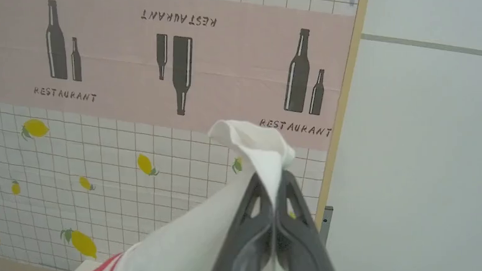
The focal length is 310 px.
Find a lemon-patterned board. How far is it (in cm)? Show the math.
Pixel: (82, 242)
Opposite edges: (64, 230), (96, 253)
Size in the image = √((96 - 64)² + (253 - 230)²) = 39 px
True size ≈ 11.7 cm
Depth = focal length · true size / size in the image = 310 · 11.7 / 39 = 93.0 cm
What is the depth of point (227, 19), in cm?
67.9
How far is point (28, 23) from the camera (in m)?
0.718
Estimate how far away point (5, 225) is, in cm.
94.0
